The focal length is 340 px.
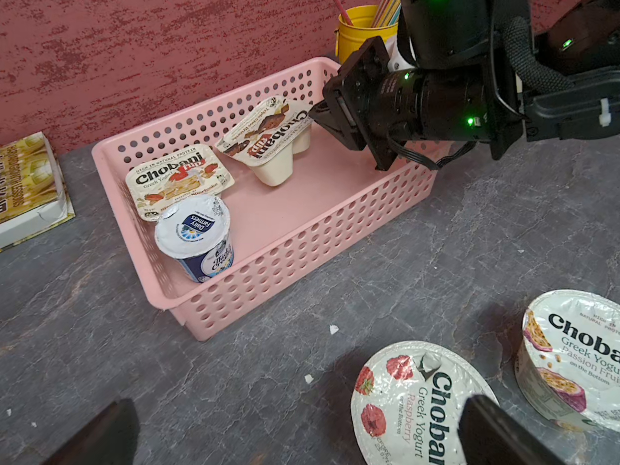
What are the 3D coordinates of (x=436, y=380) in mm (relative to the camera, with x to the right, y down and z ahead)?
(88, 97, 243)

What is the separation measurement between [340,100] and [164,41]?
15.65 inches

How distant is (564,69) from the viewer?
19.6 cm

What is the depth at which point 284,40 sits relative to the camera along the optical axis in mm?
652

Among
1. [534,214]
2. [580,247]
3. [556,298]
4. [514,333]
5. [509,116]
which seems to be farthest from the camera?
[534,214]

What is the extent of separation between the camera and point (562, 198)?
0.413m

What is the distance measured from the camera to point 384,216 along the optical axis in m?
0.385

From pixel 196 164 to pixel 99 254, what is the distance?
0.151 m

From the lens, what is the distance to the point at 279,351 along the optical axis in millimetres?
311

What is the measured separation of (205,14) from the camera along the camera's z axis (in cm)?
54.3

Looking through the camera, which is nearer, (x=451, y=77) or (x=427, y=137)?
(x=451, y=77)

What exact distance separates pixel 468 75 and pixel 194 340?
30.6cm

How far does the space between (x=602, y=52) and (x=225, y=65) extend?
570mm

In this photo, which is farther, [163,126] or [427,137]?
[163,126]

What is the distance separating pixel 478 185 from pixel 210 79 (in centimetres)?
48.5

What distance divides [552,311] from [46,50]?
65.7 cm

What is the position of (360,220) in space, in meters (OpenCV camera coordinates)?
(0.052, -0.013, 0.356)

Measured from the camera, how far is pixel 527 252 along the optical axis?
36.6 centimetres

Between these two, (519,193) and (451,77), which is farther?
(519,193)

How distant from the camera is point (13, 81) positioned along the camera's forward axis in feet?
1.478

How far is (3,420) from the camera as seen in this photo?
0.282 metres

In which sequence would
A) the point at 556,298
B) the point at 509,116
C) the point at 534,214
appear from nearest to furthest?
the point at 509,116 → the point at 556,298 → the point at 534,214

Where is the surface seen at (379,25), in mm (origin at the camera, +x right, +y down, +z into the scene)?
(103, -292, 501)
